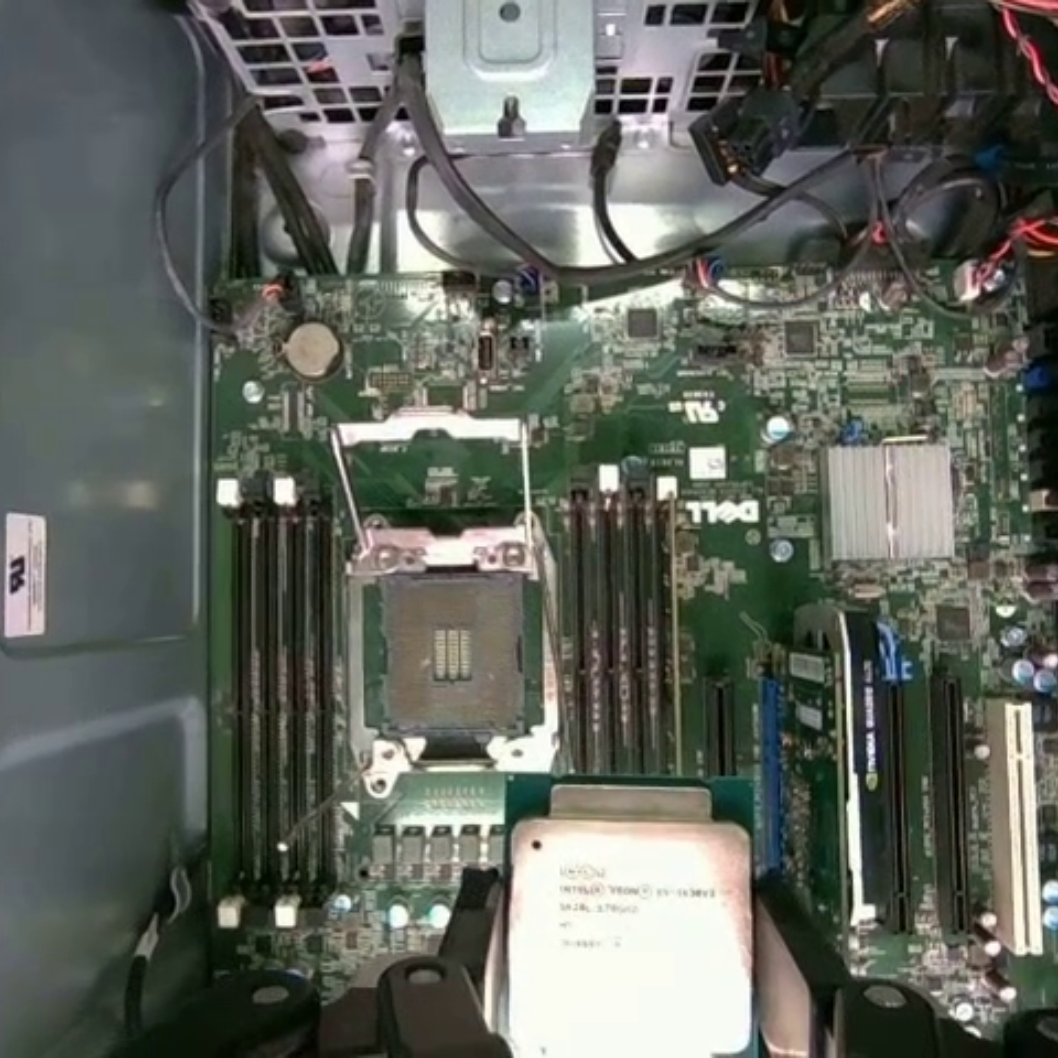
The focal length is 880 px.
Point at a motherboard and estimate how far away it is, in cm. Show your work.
Position in the image: (545, 530)
Endpoints: (215, 656), (1055, 651)
Size in the image = sqrt((1055 - 215)**2 + (656 - 651)**2) = 840 px
True size ~ 30.4 cm
Depth = focal length * true size / size in the image = 880 * 30.4 / 840 = 31.8 cm
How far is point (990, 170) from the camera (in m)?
0.306
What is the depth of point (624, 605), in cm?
31.6
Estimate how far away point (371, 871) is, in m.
0.316
